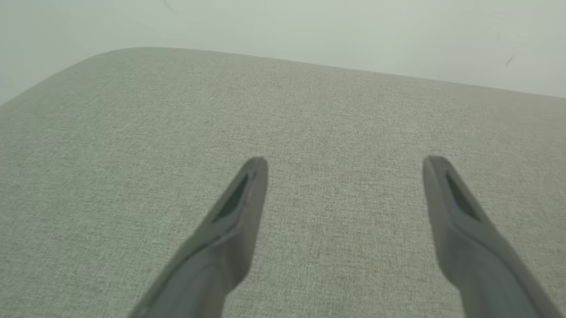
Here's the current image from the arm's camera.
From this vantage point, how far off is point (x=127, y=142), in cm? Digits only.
32.3
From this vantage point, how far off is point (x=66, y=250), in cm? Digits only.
24.0
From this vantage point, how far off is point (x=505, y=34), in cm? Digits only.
59.3
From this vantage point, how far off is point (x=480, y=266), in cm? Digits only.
6.9
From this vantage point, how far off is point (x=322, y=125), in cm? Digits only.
34.5
